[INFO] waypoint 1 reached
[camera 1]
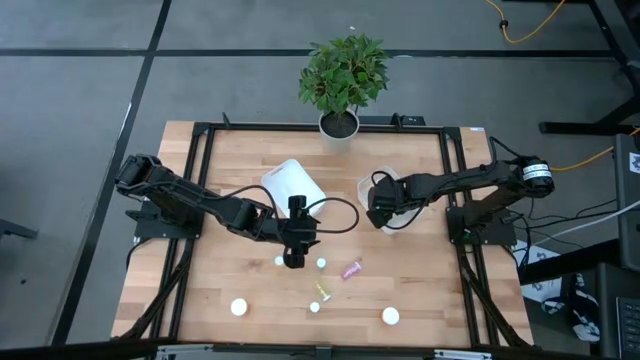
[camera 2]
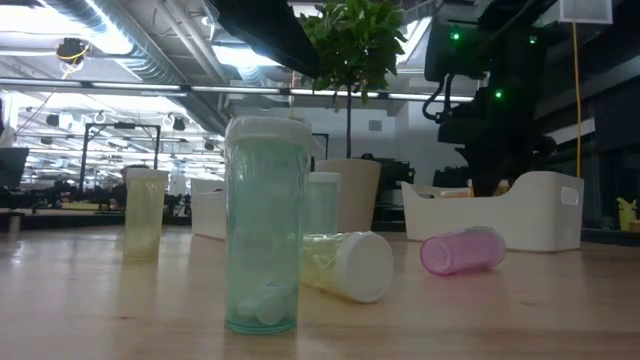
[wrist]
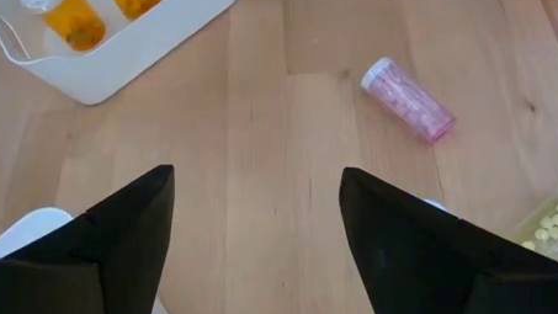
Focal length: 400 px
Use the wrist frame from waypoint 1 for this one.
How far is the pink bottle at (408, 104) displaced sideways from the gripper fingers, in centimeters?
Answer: 11.2 to the right
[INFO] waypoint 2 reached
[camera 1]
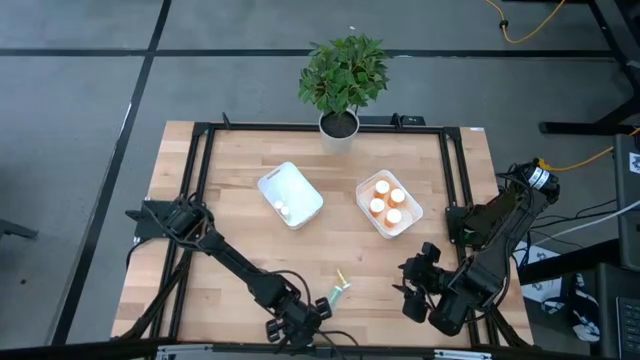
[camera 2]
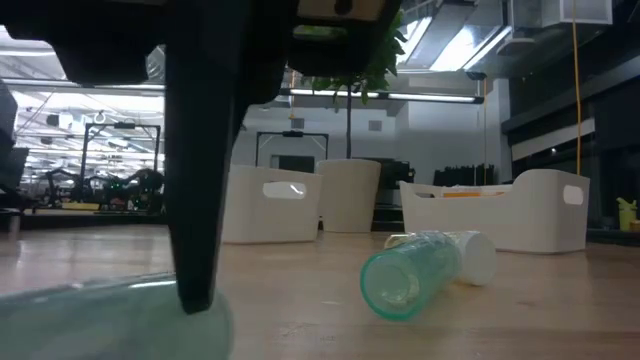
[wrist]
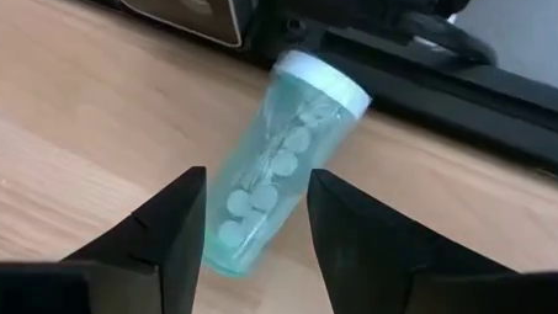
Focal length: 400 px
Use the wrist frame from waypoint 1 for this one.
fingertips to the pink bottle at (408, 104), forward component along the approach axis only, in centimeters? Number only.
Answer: 15.5
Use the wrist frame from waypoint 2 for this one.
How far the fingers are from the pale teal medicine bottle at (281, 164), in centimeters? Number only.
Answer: 0.9
